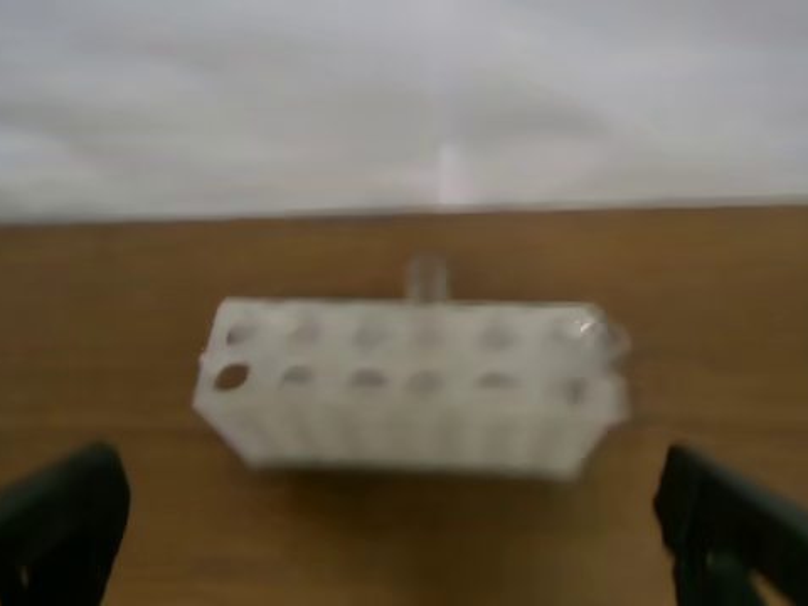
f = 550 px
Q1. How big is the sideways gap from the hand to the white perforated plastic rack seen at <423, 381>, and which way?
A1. right: 0.5 centimeters

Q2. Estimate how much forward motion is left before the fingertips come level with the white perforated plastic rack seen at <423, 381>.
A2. 11.3 centimeters

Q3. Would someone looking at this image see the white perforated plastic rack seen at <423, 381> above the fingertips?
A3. yes

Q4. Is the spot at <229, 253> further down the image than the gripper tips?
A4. no

